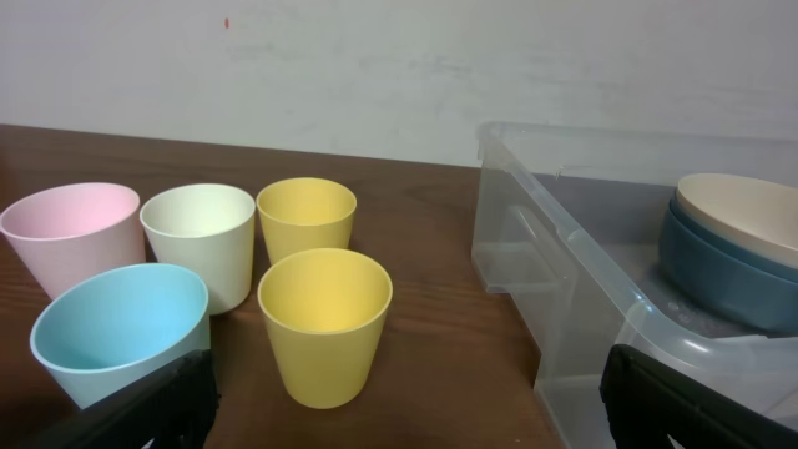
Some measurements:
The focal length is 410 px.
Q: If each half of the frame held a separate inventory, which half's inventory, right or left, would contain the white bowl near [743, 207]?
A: right
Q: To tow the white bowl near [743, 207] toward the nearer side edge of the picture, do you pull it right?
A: yes
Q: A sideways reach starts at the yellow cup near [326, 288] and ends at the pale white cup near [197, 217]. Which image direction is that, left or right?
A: left
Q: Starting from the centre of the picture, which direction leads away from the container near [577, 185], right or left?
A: left
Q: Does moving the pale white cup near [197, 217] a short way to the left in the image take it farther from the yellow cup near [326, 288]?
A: yes
